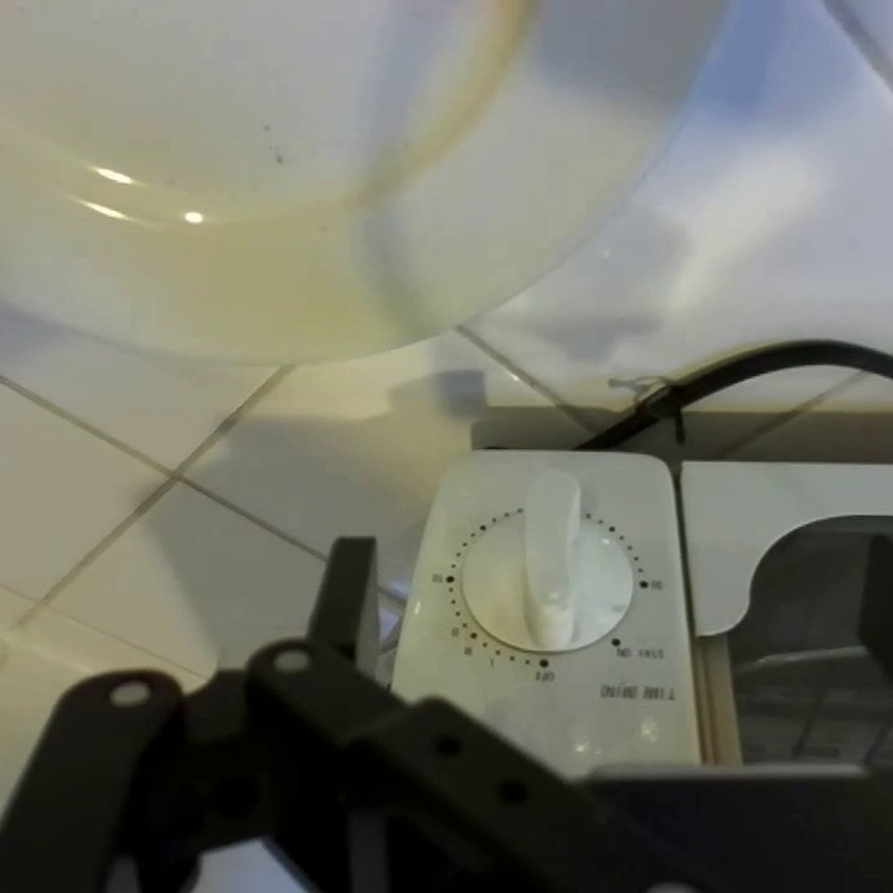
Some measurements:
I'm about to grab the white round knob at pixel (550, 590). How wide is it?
roughly 34 millimetres

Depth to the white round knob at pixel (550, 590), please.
roughly 191 millimetres

